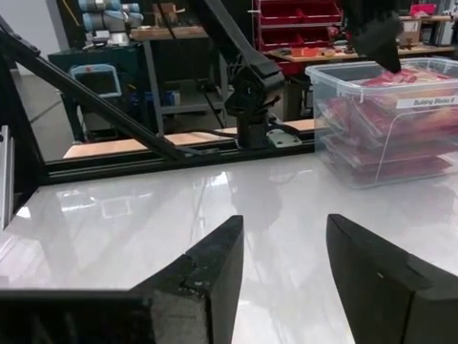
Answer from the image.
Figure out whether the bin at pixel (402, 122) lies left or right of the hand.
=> right
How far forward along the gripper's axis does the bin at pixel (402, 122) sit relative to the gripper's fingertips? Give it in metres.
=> about 0.294 m
